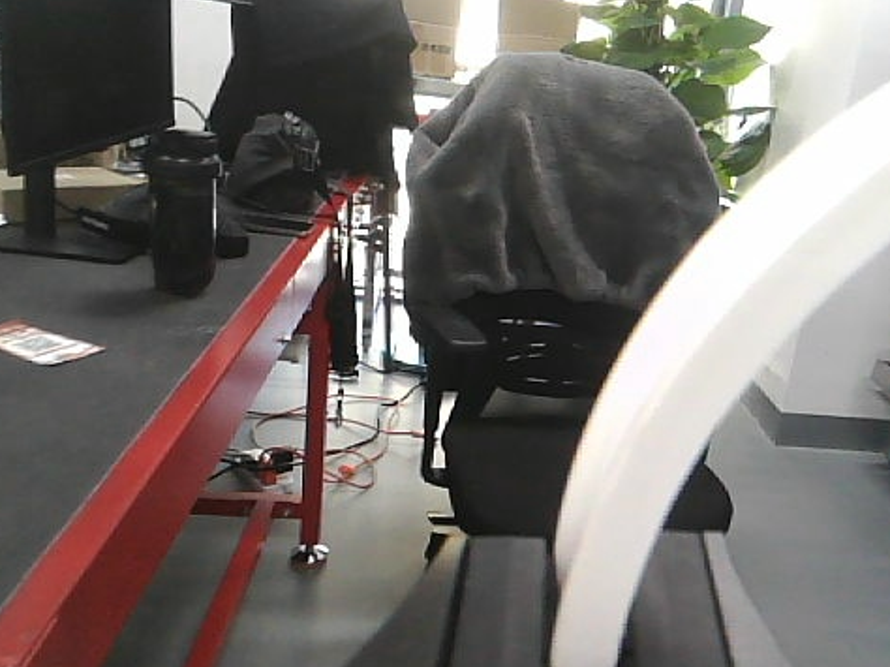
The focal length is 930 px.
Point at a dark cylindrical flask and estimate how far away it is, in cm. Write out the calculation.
Location: (184, 205)
Opposite edges: (184, 130), (184, 295)
Span in pixels = 295 - 130 = 165 px
Real span: about 21.0 cm
Depth = focal length * real span / span in pixels = 930 * 21.0 / 165 = 118.4 cm
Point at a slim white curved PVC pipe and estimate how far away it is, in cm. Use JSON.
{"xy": [889, 138], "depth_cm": 7.7}
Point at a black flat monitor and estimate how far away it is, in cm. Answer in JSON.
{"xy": [81, 46], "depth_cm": 123.6}
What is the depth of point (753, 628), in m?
0.088
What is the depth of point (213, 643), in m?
1.523
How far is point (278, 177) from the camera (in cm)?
168.9
